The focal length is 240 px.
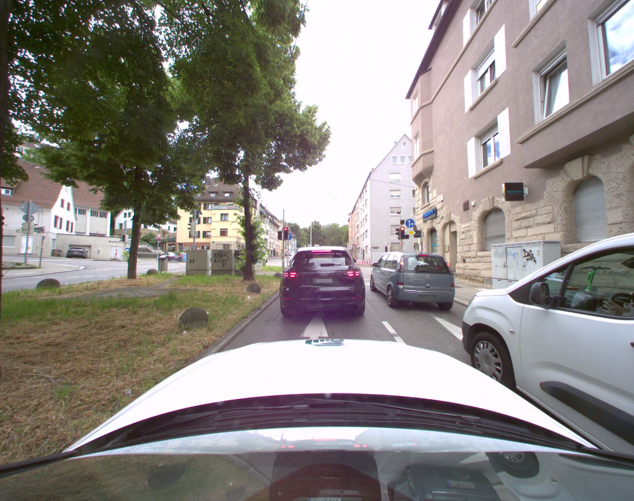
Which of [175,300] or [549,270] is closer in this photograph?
[549,270]

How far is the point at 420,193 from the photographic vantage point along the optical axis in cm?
1731

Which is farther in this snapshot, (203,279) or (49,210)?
(49,210)

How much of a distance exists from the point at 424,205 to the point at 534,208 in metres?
8.73

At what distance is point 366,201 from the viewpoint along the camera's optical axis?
142 ft

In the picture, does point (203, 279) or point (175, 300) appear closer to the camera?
point (175, 300)

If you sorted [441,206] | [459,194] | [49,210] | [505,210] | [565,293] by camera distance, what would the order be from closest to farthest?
[565,293], [505,210], [459,194], [441,206], [49,210]

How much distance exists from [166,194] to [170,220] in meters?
1.03

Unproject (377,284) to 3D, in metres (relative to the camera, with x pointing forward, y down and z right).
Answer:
(8.45, 1.26, 1.99)

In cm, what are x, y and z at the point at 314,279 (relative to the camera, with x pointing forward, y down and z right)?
(496, 62, -14)

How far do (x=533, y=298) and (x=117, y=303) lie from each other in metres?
7.01

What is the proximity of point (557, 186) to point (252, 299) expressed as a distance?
949cm

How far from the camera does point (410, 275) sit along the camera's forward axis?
6226 millimetres

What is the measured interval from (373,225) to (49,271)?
33214mm

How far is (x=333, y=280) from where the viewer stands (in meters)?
4.91

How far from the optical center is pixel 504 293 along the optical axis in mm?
2567

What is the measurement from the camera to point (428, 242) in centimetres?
1615

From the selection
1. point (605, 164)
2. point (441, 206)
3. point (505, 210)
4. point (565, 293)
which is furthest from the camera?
point (441, 206)

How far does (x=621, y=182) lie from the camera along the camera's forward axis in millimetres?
5448

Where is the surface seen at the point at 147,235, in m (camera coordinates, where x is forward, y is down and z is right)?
(57.46, -3.15, -42.07)

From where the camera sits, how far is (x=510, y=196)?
318 inches

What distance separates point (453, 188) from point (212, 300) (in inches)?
500

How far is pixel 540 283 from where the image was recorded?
218 centimetres
